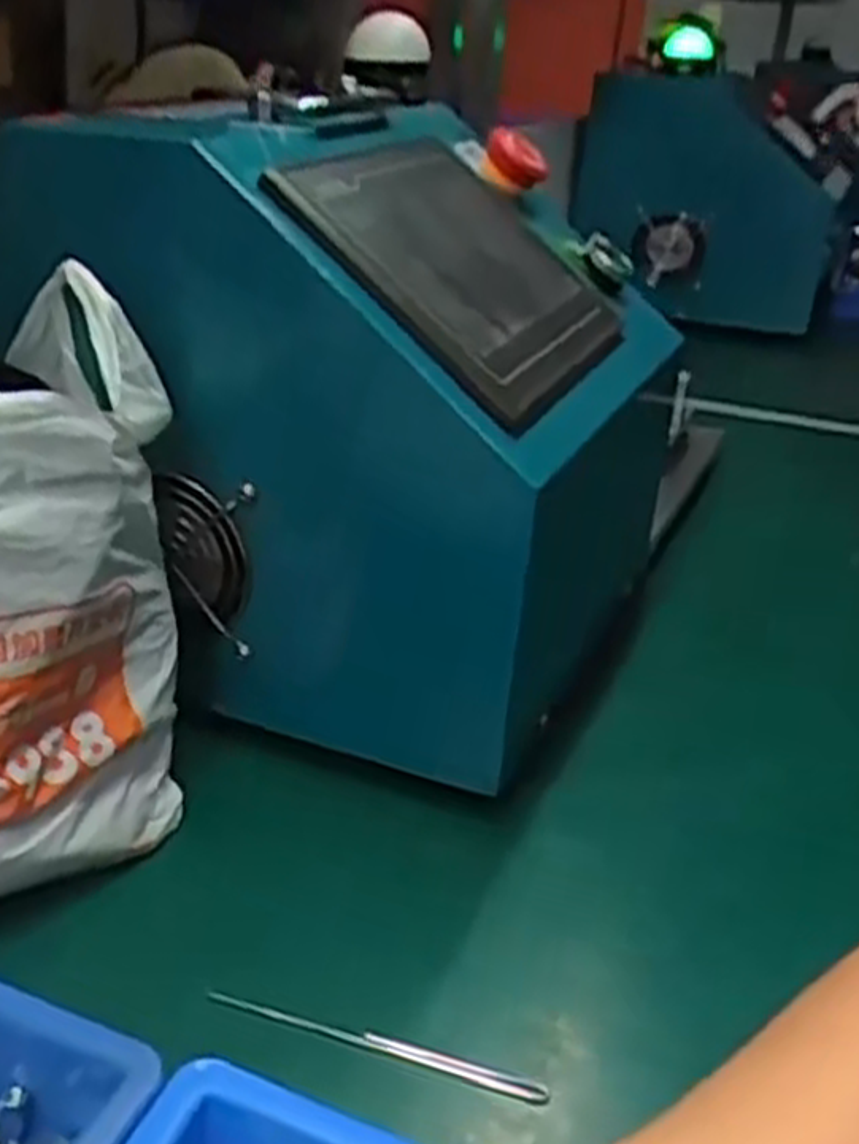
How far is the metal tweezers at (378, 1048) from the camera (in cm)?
44.2
